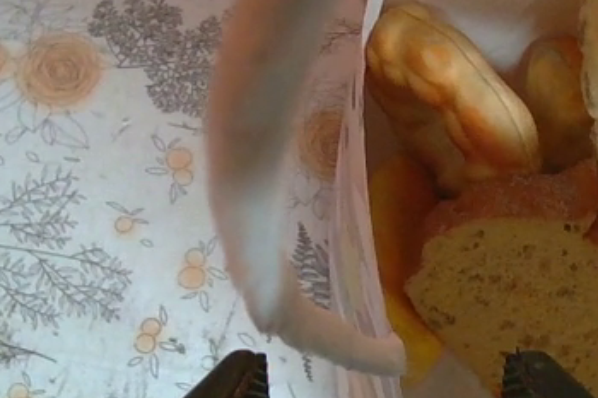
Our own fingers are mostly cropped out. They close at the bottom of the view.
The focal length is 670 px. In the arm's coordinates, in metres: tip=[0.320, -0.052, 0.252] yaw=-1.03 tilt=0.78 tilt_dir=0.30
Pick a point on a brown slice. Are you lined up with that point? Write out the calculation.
Brown slice: pixel (561, 291)
Going straight down, the gripper lands at: (273, 363)
Offset right in the picture ≈ 0.103 m
Offset up in the picture ≈ 0.027 m
Picture right, in the arm's axes = (cos(yaw), sin(yaw)) = (cos(-1.03), sin(-1.03)) = (0.515, -0.857)
Picture up, in the arm's axes = (-sin(yaw), cos(yaw)) = (0.857, 0.515)
Move = offset right × picture right + offset up × picture up = 0.103 × (0.515, -0.857) + 0.027 × (0.857, 0.515) = (0.076, -0.074) m
New position = tip + move = (0.320, -0.052) + (0.076, -0.074) = (0.396, -0.126) m
Distance to move = √(0.076² + (-0.074)²) = 0.106 m
Lined up (within 0.02 m)? 0.106 ≥ 0.02, so no
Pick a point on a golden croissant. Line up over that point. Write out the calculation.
Golden croissant: pixel (450, 94)
Going straight down, the gripper lands at: (273, 363)
Offset right in the picture ≈ 0.059 m
Offset up in the picture ≈ 0.101 m
Picture right, in the arm's axes = (cos(yaw), sin(yaw)) = (cos(-1.03), sin(-1.03)) = (0.515, -0.857)
Picture up, in the arm's axes = (-sin(yaw), cos(yaw)) = (0.857, 0.515)
Move = offset right × picture right + offset up × picture up = 0.059 × (0.515, -0.857) + 0.101 × (0.857, 0.515) = (0.117, 0.001) m
New position = tip + move = (0.320, -0.052) + (0.117, 0.001) = (0.437, -0.051) m
Distance to move = √(0.117² + 0.001²) = 0.117 m
Lined up before the move (within 0.02 m)? 0.117 ≥ 0.02, so no
